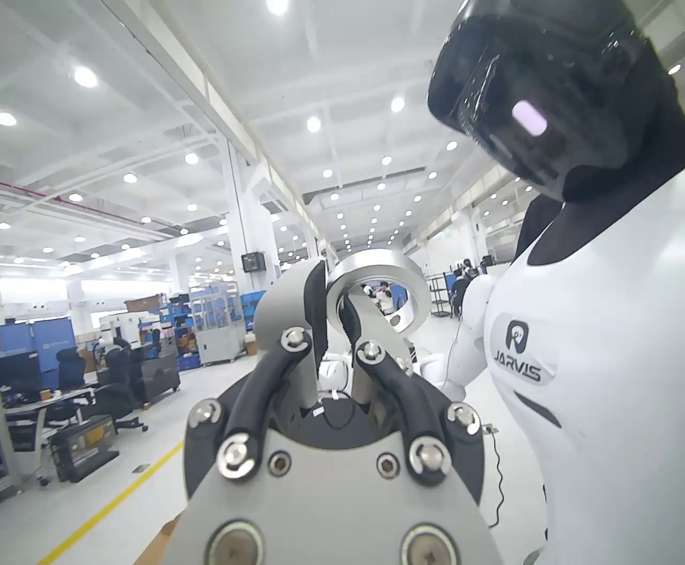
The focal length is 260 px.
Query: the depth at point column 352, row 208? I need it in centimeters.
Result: Close to 930.1 cm.
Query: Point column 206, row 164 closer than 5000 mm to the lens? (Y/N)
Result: N
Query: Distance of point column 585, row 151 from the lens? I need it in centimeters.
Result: I'd estimate 22.0 cm.
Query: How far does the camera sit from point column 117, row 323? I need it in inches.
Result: I'd say 144.1 in.
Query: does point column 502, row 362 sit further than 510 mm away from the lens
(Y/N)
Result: N
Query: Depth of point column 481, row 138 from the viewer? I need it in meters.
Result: I'd say 0.291 m.
